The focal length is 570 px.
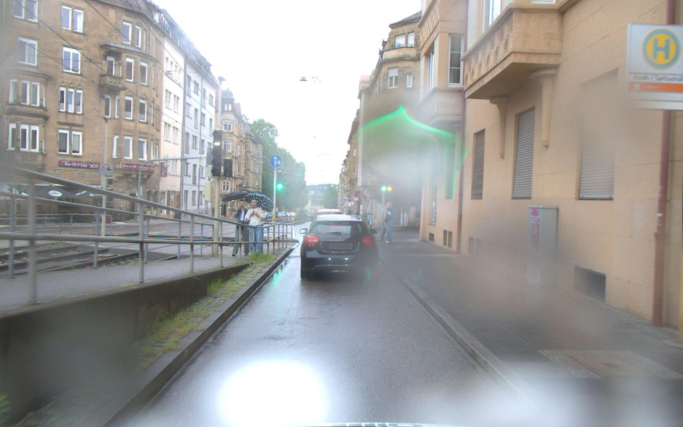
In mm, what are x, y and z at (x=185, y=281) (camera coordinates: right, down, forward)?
(-2175, 921, 7741)

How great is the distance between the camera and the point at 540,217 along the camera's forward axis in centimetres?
1127

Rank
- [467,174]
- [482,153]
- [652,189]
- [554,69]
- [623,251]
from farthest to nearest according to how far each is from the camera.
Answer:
[467,174]
[482,153]
[554,69]
[623,251]
[652,189]

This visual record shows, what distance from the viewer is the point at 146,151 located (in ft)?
181

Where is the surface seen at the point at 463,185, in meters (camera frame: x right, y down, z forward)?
(3.92, -0.80, 19.32)

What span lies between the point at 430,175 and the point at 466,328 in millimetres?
19210

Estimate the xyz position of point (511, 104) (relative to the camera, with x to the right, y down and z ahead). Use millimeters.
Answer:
(4148, -2538, 14486)

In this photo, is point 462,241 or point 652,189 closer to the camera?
point 652,189

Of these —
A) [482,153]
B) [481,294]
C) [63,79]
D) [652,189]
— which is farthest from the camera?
[63,79]

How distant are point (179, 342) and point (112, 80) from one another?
50989mm

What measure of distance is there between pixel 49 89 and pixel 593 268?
49610 millimetres

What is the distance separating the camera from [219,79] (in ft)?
57.6

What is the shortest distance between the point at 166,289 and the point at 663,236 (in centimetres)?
629

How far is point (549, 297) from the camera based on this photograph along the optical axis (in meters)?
9.89

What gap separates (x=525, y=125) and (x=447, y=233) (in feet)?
29.9

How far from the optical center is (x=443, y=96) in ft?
63.9

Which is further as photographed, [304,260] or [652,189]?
[304,260]

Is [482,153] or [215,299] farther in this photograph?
[482,153]

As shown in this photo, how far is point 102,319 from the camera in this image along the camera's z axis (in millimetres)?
4949

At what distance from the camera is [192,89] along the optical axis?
242 feet

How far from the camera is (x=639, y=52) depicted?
21.2 ft

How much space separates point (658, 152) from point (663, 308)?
2029 millimetres

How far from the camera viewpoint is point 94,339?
4.71m
